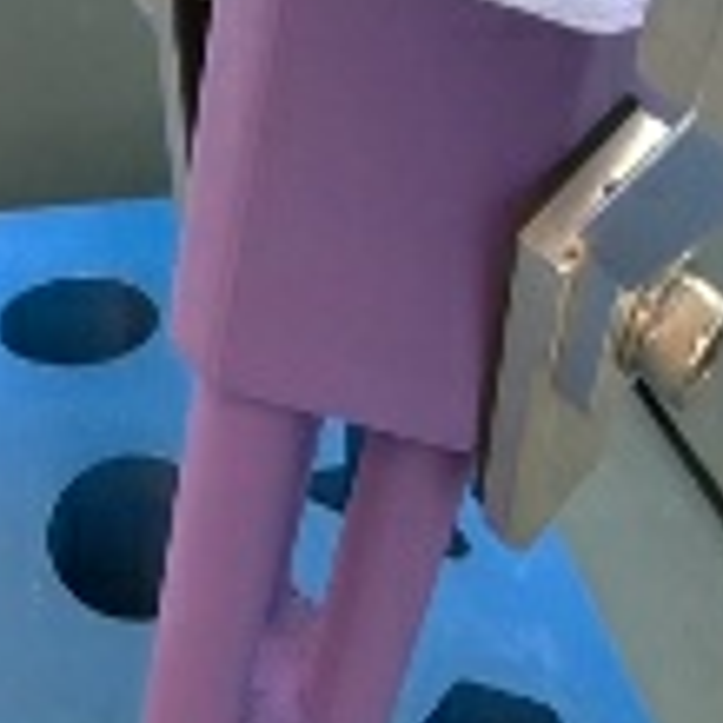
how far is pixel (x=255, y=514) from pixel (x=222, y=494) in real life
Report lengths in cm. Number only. 0.5
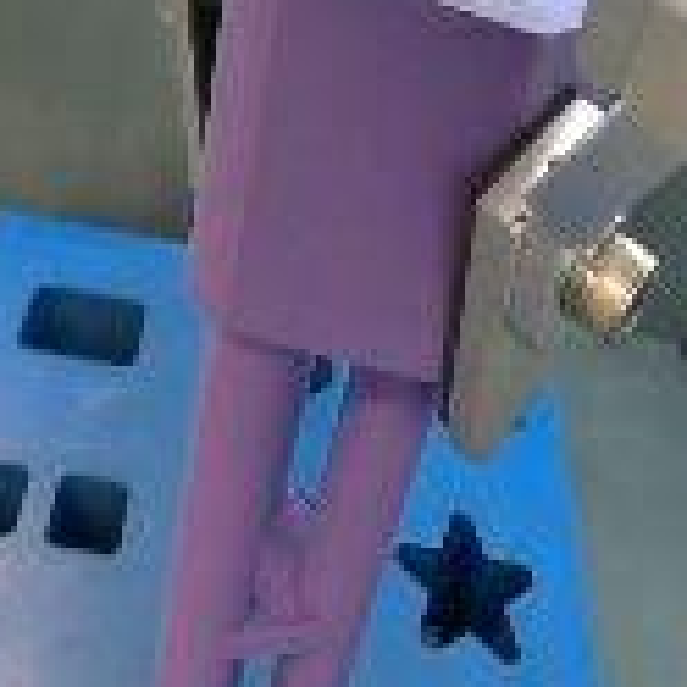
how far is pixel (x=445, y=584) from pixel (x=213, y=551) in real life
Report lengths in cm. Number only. 17.0
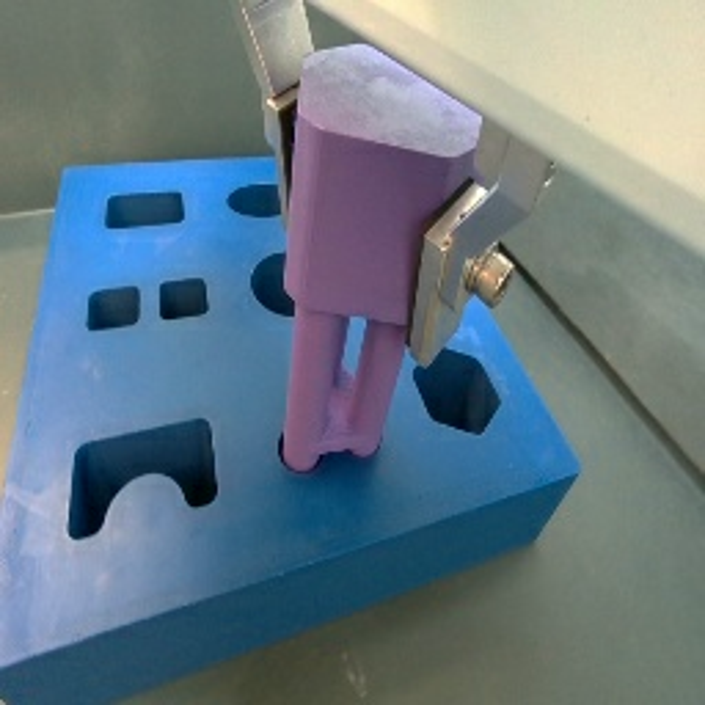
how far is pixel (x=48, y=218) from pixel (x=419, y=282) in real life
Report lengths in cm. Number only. 32.4
